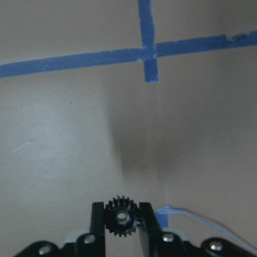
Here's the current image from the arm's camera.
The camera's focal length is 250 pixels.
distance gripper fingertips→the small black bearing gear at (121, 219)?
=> 0.6in
